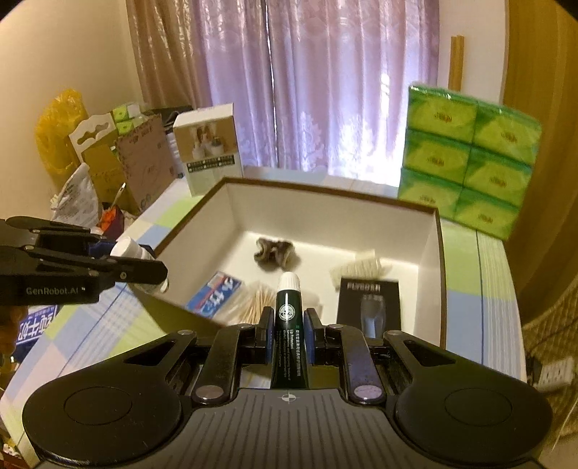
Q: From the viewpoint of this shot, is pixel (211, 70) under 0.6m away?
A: Nope
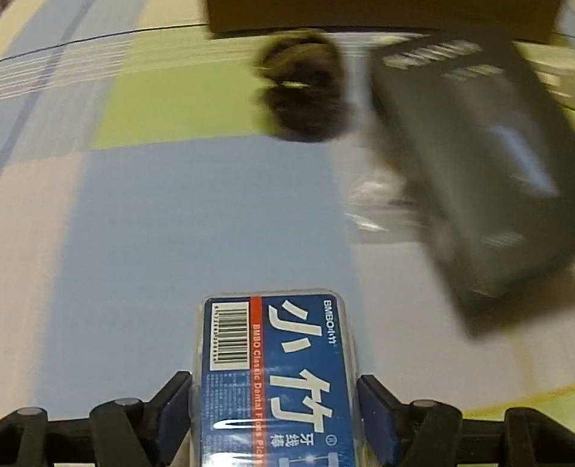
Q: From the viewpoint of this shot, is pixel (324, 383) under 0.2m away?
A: Yep
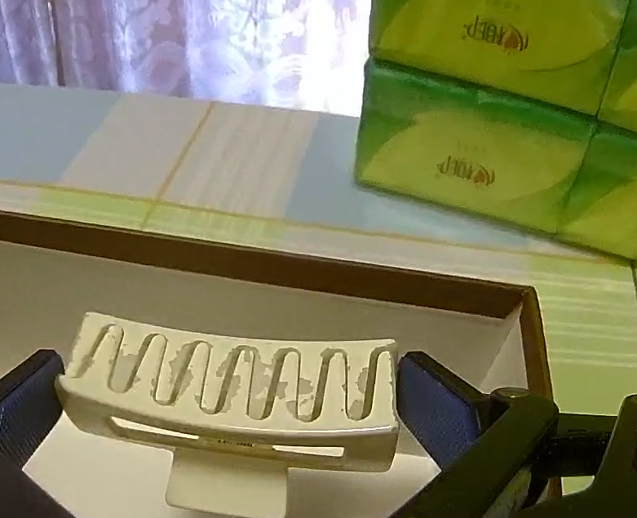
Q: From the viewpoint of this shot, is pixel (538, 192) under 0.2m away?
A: Nope
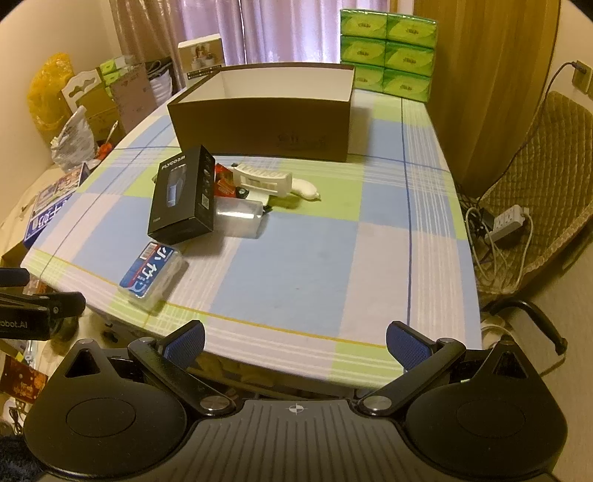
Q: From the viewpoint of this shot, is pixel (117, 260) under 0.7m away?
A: Yep
